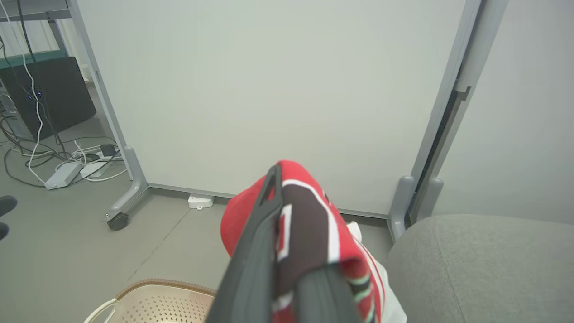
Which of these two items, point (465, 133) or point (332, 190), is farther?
point (332, 190)

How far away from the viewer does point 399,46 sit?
48.3 cm

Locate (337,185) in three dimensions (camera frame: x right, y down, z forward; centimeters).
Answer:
(16.0, 7.6, 70.8)

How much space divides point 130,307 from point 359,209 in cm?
66.0

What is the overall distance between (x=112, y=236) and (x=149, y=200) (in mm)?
192

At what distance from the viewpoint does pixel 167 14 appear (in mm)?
535

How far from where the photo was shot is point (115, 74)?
2.134 feet

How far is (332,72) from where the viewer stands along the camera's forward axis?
1.764 ft

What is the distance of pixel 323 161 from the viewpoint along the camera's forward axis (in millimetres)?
671

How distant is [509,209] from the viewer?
2.074ft

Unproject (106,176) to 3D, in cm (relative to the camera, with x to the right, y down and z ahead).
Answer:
(-87.9, 7.3, 104.2)

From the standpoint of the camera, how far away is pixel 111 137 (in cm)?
140.1

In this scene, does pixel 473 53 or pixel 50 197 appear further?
pixel 50 197

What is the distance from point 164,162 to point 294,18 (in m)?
0.64

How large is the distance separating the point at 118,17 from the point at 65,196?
827mm

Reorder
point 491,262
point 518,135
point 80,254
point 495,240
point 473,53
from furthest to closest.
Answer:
point 80,254
point 518,135
point 473,53
point 495,240
point 491,262

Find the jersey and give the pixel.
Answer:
[314, 225]

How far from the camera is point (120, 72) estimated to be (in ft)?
2.11
